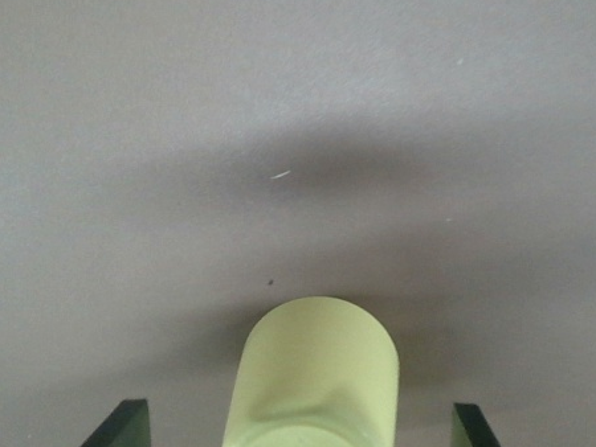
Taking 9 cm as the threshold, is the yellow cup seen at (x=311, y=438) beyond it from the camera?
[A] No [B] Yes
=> B
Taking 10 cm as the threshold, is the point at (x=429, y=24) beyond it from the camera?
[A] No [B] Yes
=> B
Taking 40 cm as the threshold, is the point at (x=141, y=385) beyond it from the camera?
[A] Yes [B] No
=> B
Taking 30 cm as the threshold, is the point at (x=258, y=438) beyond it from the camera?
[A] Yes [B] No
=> B
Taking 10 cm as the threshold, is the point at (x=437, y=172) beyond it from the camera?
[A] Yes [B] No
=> A
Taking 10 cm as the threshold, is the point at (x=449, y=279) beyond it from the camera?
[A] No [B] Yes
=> B
